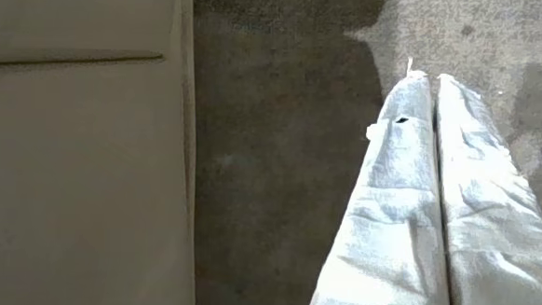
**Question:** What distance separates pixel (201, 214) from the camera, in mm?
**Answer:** 575 mm.

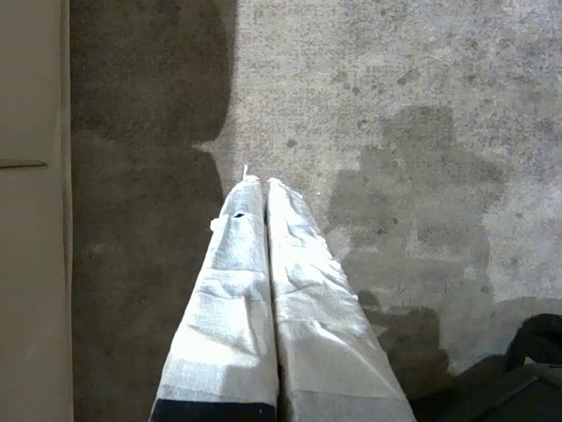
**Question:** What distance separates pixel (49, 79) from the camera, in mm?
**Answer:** 317 mm.

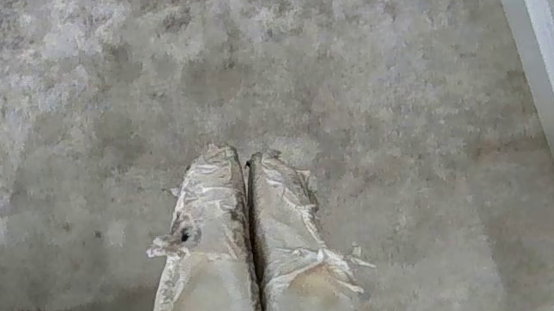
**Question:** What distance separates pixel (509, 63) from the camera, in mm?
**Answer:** 522 mm.

